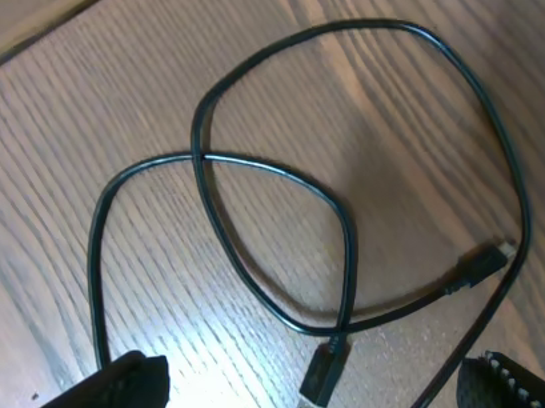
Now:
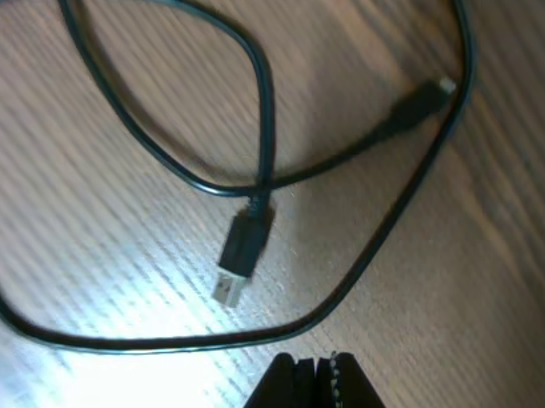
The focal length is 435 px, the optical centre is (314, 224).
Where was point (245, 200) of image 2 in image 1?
[327, 339]
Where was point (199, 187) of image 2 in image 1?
[289, 325]
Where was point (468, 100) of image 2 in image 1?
[526, 263]
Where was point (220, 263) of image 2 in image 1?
[301, 390]
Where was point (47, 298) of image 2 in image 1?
hidden
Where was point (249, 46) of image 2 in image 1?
[339, 209]
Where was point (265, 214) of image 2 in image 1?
[343, 350]
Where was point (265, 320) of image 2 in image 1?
out of view
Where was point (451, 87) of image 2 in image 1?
[511, 251]
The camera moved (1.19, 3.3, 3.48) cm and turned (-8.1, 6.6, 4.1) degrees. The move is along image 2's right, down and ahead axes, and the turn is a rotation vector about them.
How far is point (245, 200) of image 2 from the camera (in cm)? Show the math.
In image 1: (327, 339)
Lens distortion: small
Corrected for the turn = (327, 339) rotated by (8.1, -6.6, -4.1) degrees = (283, 276)
Shift in y = 276 − 200 = 76 px
Pixels from centre = 276 − 224 = 52 px
Depth = (focal length × move down − pixels from centre × move ahead) ÷ shift = (435 × 3.3 − 52 × 3.48) ÷ 76 = (1435.5 − 180.96) ÷ 76 = 1254.54 ÷ 76 = 16.5 cm
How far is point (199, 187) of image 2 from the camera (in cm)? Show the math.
In image 1: (289, 325)
Lens distortion: small
Corrected for the turn = (289, 325) rotated by (8.1, -6.6, -4.1) degrees = (244, 266)
Shift in y = 266 − 187 = 79 px
Pixels from centre = 266 − 224 = 42 px
Depth = (focal length × move down − pixels from centre × move ahead) ÷ shift = (435 × 3.3 − 42 × 3.48) ÷ 79 = (1435.5 − 146.16) ÷ 79 = 1289.34 ÷ 79 = 16.3 cm
